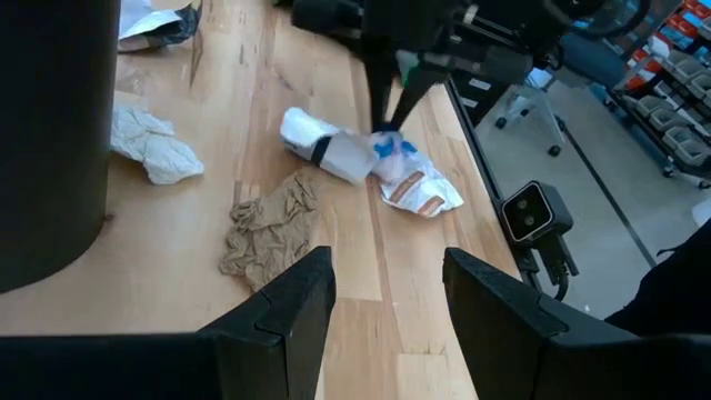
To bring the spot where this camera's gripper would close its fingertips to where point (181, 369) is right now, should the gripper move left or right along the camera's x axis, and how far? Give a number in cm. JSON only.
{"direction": "left", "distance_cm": 2.7}

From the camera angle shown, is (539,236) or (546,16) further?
(546,16)

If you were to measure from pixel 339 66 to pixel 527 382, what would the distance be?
0.401m

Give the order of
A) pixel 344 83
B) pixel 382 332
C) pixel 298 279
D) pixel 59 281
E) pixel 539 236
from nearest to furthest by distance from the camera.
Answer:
1. pixel 298 279
2. pixel 59 281
3. pixel 382 332
4. pixel 539 236
5. pixel 344 83

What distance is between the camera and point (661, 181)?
9.158ft

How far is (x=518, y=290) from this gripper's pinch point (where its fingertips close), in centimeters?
4.1

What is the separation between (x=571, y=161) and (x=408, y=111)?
98.63 inches

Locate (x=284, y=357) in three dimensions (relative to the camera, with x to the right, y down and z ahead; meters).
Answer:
(-0.012, 0.026, 0.060)

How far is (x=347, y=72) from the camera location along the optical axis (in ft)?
1.348

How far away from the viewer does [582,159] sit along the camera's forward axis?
247.4 cm

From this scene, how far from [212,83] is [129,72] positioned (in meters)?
0.062

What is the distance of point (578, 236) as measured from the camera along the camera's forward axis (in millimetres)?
1867

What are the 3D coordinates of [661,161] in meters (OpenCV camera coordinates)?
(2.495, -0.343, 2.930)

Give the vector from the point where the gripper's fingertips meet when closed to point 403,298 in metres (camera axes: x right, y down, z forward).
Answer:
(0.022, 0.048, 0.144)

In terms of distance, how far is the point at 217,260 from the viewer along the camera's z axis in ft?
0.713

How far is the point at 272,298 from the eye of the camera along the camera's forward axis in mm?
72

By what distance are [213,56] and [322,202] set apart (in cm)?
18.4

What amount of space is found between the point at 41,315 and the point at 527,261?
0.340 metres

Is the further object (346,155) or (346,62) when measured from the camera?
(346,62)

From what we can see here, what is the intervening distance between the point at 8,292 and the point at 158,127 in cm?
11.8

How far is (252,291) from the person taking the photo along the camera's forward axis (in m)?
0.214

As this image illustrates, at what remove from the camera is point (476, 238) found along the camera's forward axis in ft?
1.057

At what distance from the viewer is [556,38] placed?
25.92 inches

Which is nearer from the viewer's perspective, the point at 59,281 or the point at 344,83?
the point at 59,281

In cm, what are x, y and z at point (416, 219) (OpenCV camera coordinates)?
(4.9, 1.4, 30.8)

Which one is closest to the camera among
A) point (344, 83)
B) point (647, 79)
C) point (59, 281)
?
point (59, 281)

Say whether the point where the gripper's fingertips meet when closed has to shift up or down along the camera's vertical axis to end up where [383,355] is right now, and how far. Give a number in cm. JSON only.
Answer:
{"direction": "down", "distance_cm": 7.5}
